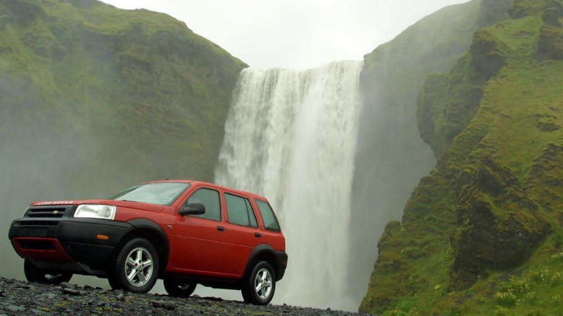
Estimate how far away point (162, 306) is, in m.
6.914
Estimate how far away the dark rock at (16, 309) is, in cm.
560.9
